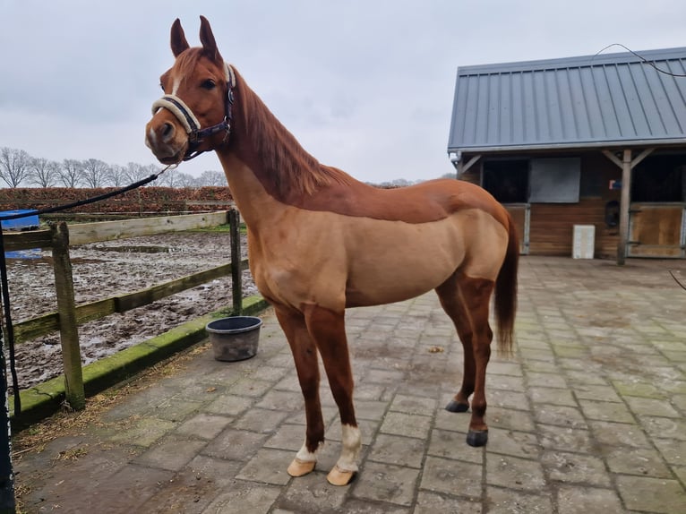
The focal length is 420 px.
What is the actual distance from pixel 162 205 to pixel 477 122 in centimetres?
1424

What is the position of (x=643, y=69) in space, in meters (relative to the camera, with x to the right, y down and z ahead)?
(6.73, -4.20, 9.33)

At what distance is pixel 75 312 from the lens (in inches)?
104

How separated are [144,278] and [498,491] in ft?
21.0

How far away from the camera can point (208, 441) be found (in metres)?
2.27

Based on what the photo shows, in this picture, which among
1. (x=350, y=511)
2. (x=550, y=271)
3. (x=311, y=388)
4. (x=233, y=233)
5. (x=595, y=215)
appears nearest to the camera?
(x=350, y=511)

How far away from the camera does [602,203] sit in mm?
9234

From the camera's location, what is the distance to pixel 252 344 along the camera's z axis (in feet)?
11.5

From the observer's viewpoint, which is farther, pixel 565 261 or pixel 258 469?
pixel 565 261

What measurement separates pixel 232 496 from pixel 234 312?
9.08 feet

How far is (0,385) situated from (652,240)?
426 inches

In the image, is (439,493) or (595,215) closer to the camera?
(439,493)

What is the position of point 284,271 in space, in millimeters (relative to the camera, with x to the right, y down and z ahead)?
(-252, 64, 1793)

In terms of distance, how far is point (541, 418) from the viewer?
97.9 inches

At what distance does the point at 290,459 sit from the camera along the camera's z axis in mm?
2113

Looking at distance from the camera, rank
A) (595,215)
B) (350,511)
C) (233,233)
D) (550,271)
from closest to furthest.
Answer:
(350,511) → (233,233) → (550,271) → (595,215)

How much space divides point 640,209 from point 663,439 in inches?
327

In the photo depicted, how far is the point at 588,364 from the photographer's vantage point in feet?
10.9

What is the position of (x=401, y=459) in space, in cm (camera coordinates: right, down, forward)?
(30, 102, 210)

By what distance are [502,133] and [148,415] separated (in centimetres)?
872

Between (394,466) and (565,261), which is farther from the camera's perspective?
(565,261)

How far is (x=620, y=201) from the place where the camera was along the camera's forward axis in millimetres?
8969

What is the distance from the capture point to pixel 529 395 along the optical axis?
2797 mm
